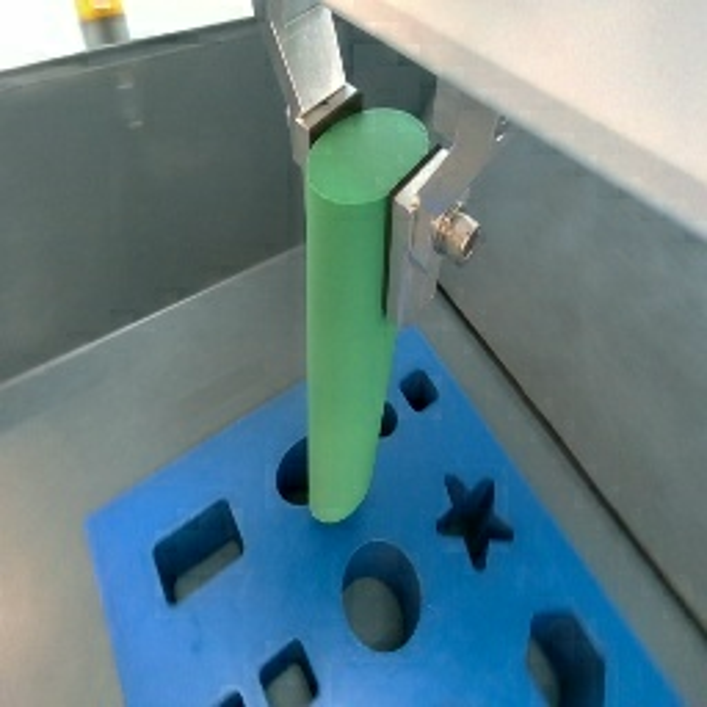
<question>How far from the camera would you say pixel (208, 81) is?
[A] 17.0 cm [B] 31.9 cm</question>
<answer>[B] 31.9 cm</answer>
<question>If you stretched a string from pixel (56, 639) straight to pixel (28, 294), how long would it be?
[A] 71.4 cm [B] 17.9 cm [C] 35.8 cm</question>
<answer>[B] 17.9 cm</answer>
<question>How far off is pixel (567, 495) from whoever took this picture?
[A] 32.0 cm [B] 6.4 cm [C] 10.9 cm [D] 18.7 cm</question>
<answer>[A] 32.0 cm</answer>
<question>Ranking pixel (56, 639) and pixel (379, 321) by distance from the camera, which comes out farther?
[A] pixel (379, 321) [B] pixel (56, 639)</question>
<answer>[B] pixel (56, 639)</answer>
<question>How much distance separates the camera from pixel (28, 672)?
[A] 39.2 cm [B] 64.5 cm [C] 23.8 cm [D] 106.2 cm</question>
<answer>[C] 23.8 cm</answer>
